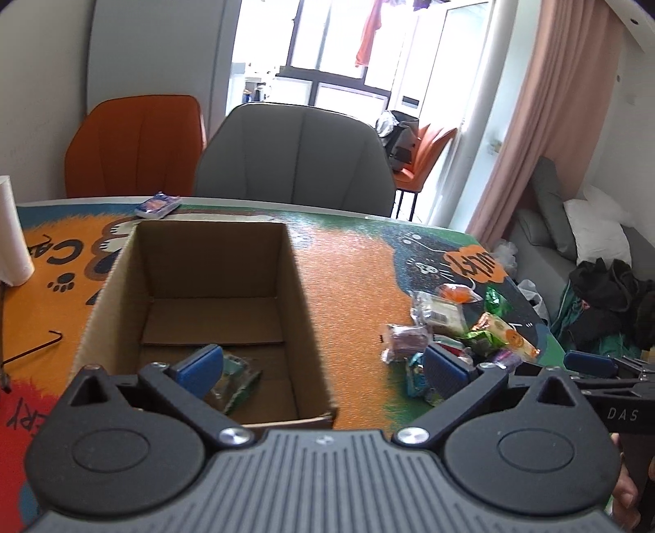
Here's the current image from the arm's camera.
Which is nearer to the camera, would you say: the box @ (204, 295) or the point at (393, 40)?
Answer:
The box @ (204, 295).
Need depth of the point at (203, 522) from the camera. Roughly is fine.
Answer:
3 centimeters.
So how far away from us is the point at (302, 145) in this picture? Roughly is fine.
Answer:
71 centimeters.
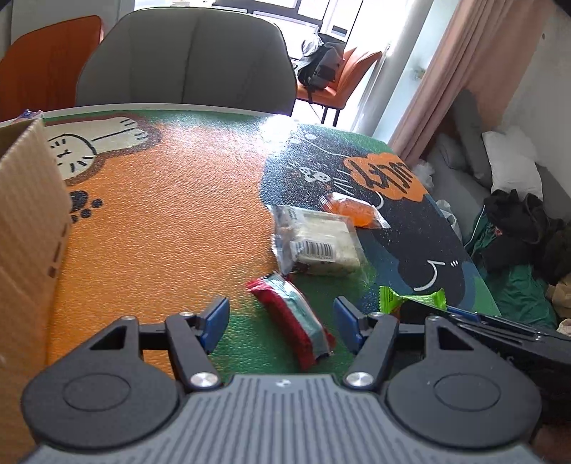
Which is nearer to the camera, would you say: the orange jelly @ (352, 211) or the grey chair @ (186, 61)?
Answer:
The orange jelly.
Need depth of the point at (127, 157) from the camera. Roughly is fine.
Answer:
25 centimeters.
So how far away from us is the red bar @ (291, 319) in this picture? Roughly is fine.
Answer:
16 centimeters.
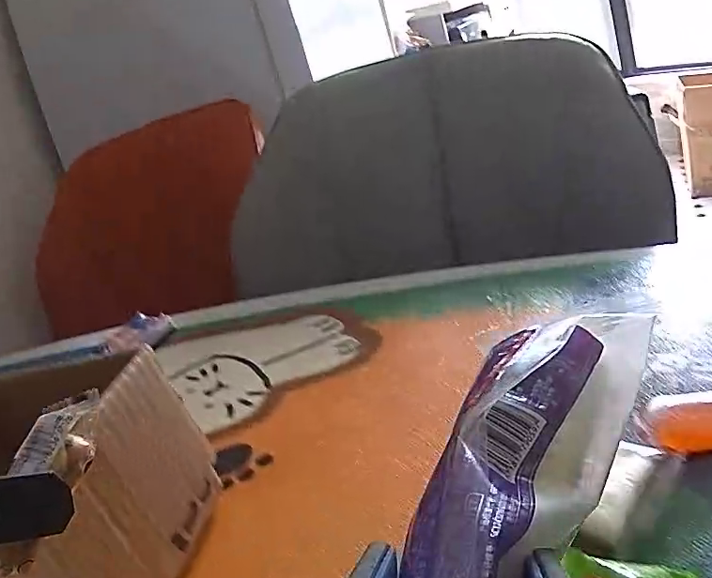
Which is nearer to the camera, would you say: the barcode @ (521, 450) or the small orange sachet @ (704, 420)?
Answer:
The barcode.
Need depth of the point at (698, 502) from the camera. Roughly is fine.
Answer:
28 centimeters.
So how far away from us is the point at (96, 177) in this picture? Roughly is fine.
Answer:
109 centimeters.
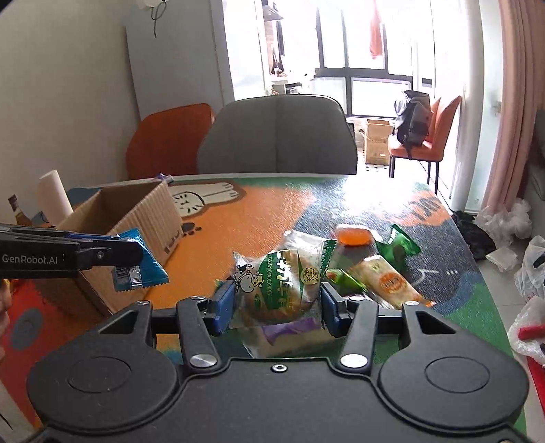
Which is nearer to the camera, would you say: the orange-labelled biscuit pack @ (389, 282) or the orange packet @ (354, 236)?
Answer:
The orange-labelled biscuit pack.
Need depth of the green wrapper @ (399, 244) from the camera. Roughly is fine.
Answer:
29 centimeters.
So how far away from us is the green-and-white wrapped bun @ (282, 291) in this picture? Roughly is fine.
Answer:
13 centimeters.
